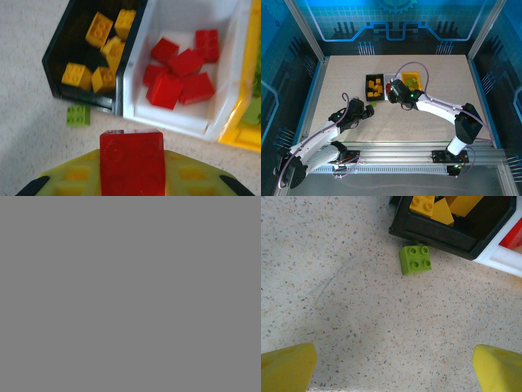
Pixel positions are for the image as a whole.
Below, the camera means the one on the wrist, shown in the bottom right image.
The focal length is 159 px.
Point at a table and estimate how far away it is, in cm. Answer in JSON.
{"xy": [363, 319], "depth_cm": 18.0}
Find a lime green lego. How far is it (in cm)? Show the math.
Pixel: (415, 258)
Edge pixels: (400, 261), (429, 256)
Size in pixels = sqrt((429 - 400)^2 + (261 - 256)^2) = 29 px
Physical size ≈ 3.6 cm
Depth = focal length * physical size / size in pixels = 159 * 3.6 / 29 = 19.7 cm
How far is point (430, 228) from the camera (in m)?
0.175
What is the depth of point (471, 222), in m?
0.212
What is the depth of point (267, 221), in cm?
15.7
